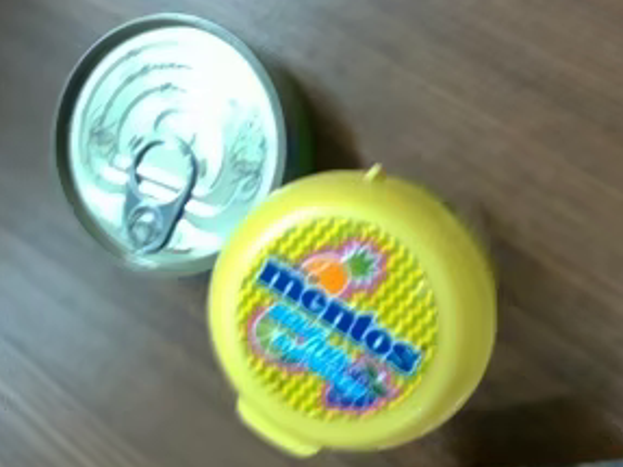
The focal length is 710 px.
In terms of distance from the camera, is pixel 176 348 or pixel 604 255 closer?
pixel 604 255

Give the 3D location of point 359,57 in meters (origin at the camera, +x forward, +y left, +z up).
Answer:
(0.219, -0.015, 0.054)

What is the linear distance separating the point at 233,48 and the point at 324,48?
1.45 inches

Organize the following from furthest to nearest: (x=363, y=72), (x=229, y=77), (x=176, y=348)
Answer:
1. (x=176, y=348)
2. (x=363, y=72)
3. (x=229, y=77)

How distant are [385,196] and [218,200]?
0.266ft

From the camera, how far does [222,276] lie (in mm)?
138

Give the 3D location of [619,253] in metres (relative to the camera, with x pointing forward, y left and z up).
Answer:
(0.206, -0.088, -0.006)

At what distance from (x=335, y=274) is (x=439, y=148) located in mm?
97

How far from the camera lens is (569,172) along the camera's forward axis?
0.679 ft

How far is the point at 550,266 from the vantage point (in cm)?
21.1

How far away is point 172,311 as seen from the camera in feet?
0.805

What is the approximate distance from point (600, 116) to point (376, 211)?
105mm

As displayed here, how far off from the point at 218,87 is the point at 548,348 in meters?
0.124

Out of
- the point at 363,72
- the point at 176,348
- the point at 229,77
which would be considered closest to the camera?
the point at 229,77

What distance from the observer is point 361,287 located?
0.430 feet

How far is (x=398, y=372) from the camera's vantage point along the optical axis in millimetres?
131

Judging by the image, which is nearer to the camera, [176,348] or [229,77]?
[229,77]

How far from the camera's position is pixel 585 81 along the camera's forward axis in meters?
0.204

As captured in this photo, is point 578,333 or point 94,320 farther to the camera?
point 94,320

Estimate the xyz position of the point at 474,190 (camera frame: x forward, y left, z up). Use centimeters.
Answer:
(21.4, -4.9, 1.3)

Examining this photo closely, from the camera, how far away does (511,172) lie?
0.211 m

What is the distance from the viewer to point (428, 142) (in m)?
0.217
